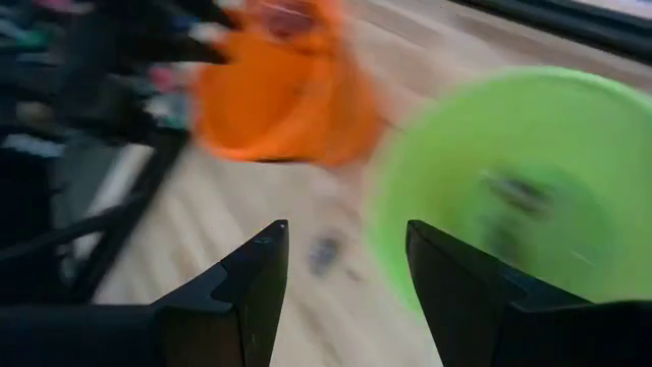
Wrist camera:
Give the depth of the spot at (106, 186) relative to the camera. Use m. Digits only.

0.705

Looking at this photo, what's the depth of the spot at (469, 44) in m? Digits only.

0.314

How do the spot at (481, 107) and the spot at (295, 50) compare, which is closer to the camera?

spot at (481, 107)

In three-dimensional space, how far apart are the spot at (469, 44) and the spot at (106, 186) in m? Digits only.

0.734

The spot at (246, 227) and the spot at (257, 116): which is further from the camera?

spot at (246, 227)

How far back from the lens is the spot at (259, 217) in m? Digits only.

0.422

